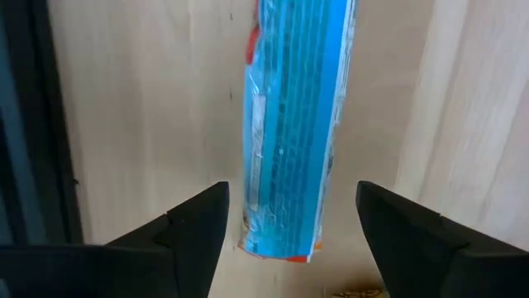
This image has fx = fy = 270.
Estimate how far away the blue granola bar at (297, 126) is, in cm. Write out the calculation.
Physical span ≈ 3.2 cm
Edge pixels: (244, 119), (334, 132)
Apparent span = √((334 - 244)² + (132 - 119)²) = 91 px
Depth = focal length · physical span / apparent span = 270 · 3.2 / 91 = 9.5 cm
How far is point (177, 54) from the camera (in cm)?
10.5
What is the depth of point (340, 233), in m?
0.127
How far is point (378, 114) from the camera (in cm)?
11.3
